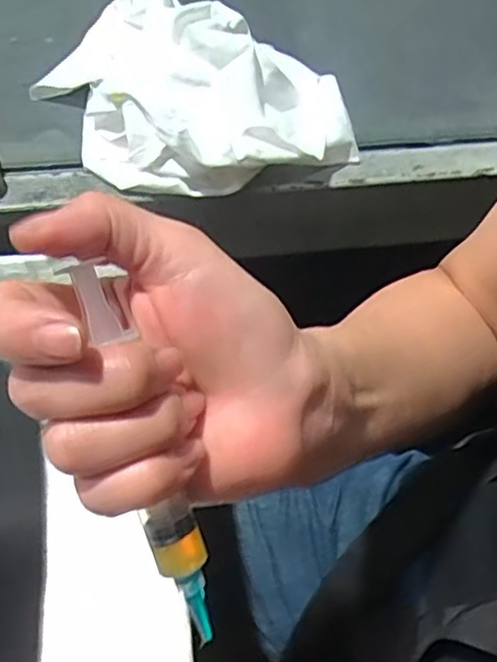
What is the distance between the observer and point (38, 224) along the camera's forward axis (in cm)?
18.0

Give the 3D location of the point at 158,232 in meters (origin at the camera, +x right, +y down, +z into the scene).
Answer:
(-0.028, -0.031, 0.202)

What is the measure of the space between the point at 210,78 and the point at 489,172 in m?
0.248

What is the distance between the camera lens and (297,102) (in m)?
0.530

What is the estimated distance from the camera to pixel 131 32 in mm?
564

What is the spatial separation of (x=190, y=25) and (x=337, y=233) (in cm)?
21.7

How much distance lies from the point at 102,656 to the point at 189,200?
31.4 centimetres

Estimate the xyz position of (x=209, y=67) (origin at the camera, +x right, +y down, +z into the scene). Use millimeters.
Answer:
(-30, -206, 494)

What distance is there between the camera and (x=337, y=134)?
0.522 meters

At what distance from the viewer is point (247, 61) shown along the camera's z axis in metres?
0.490

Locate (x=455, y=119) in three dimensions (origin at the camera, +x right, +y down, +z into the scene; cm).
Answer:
(19.7, -20.1, 60.6)

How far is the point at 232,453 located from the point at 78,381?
5.7 cm

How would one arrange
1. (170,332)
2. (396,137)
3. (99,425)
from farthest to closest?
(396,137) > (170,332) > (99,425)

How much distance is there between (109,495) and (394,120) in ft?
1.637

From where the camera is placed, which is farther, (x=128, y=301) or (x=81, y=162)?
(x=81, y=162)

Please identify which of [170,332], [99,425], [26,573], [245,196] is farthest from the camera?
[245,196]

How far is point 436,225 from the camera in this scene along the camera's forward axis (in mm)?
572

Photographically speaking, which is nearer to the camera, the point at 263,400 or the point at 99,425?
the point at 99,425

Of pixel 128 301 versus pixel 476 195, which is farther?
pixel 476 195

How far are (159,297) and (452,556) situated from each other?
10.85 inches

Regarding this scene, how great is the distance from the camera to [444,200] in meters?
0.554

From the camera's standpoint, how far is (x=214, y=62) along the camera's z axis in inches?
19.61

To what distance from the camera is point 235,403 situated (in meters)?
0.204
